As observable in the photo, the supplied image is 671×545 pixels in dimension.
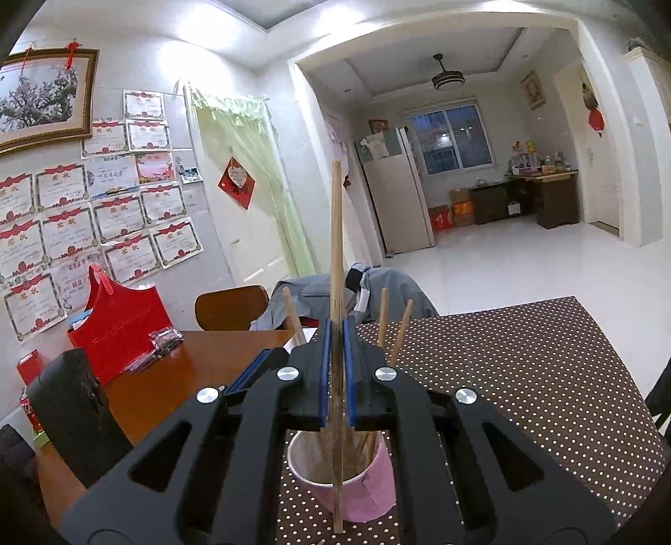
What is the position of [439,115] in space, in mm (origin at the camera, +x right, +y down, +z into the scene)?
(1738, -2402, 3531)

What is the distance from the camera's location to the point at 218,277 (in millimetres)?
1525

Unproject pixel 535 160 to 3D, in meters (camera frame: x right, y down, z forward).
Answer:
(3.133, -1.571, 2.916)

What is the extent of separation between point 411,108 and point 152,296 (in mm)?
4328

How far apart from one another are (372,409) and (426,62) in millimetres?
3911

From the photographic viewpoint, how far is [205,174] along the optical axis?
1.55 metres

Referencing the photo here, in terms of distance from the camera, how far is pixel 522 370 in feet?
0.98

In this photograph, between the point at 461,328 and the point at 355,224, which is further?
the point at 355,224

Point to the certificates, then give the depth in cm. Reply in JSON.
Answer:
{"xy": [121, 218], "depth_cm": 95.0}

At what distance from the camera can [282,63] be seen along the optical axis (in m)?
2.08

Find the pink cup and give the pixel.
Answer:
(377, 481)

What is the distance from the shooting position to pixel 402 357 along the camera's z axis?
0.45m

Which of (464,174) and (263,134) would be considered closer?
(263,134)

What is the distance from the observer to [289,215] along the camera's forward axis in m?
2.44

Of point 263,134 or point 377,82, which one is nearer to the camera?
point 263,134

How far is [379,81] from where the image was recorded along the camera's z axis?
314.7cm

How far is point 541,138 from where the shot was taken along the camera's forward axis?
104.79 inches

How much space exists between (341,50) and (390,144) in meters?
1.62

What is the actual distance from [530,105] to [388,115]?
7.958ft
